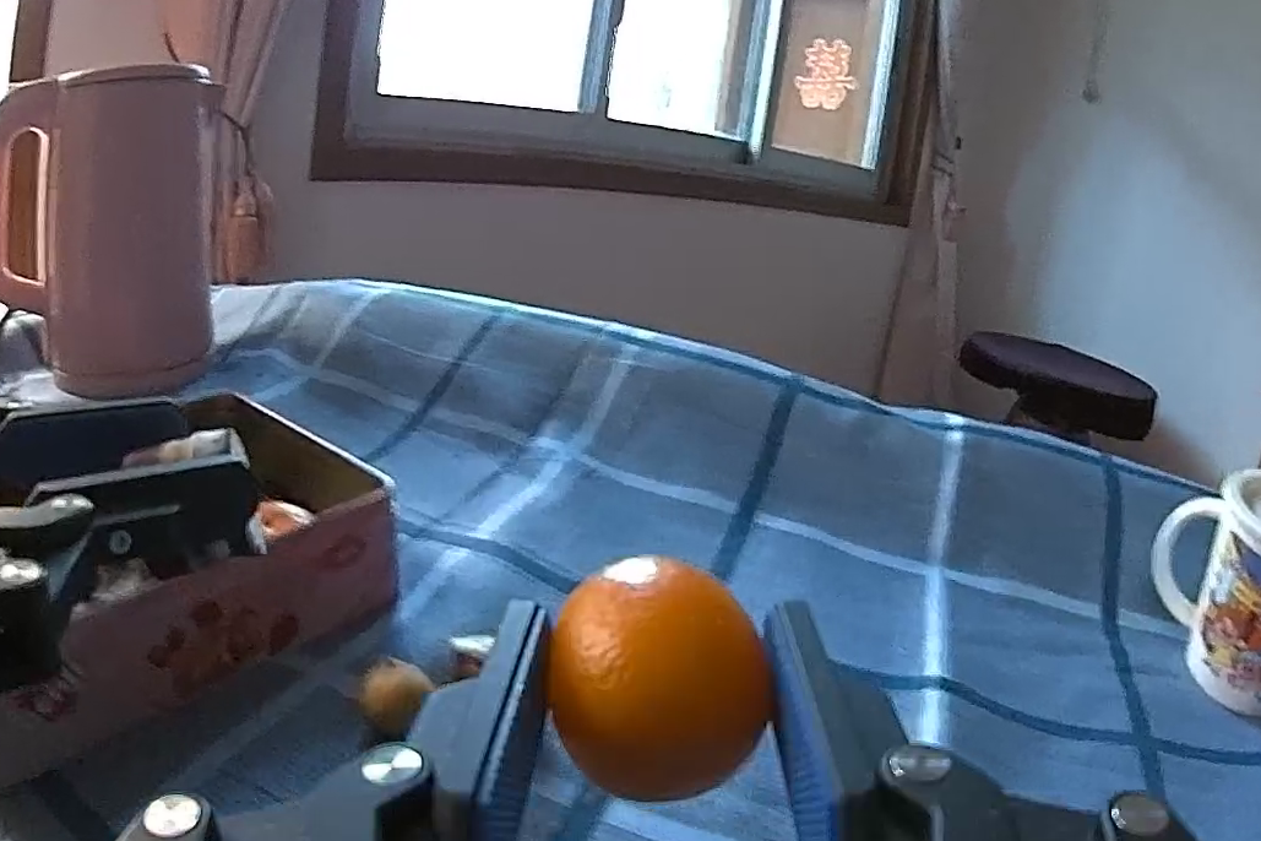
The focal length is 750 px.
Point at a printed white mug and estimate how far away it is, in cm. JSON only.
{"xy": [1237, 641], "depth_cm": 26.1}
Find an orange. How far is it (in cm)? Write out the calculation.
Location: (658, 674)
Endpoints: (553, 713), (761, 643)
Size in the image = sqrt((761 - 553)^2 + (713 - 643)^2) = 219 px
Actual size: about 3.2 cm
Depth = focal length * actual size / size in the image = 750 * 3.2 / 219 = 11.0 cm
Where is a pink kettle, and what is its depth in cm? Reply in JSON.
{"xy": [93, 171], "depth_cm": 37.2}
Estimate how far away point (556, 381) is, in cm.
46.3
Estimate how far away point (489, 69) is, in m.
1.368
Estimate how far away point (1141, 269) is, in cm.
199.5
